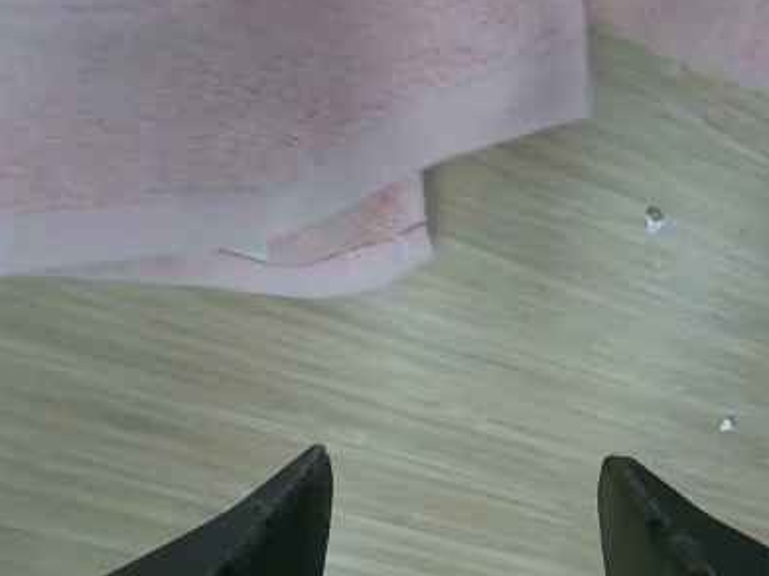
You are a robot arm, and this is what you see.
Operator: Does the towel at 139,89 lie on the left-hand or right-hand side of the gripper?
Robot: Should be left.
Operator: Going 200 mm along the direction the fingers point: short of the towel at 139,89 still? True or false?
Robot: False.
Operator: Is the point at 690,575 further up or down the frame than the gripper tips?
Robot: The point at 690,575 is further down in the frame.
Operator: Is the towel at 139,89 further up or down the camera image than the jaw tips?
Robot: The towel at 139,89 is further up in the camera image.
